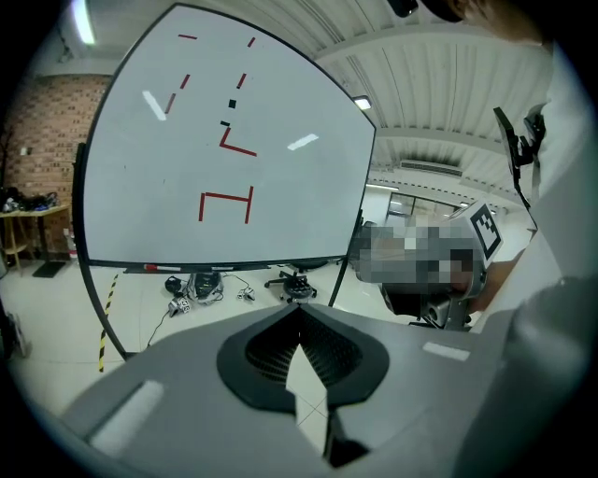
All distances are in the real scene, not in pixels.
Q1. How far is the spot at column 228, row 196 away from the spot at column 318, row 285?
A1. 2.14 m

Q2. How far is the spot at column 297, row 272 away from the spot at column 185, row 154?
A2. 1.83 m

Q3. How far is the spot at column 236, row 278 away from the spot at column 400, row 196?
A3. 5.92 m

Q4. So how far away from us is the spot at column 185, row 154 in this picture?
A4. 0.28 m

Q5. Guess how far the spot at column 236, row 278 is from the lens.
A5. 1.80 m

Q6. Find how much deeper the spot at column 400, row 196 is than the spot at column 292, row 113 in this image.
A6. 4.21 m

